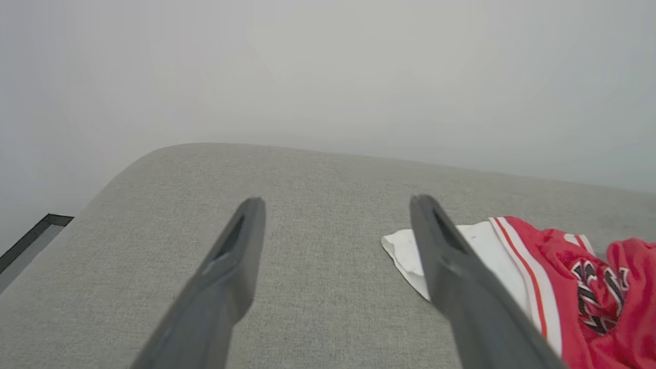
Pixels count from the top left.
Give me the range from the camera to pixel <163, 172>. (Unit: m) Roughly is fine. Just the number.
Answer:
0.45
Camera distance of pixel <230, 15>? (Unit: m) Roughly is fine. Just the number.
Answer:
0.53
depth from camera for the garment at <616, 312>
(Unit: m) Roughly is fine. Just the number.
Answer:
0.25
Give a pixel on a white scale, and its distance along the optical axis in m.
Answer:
Not visible
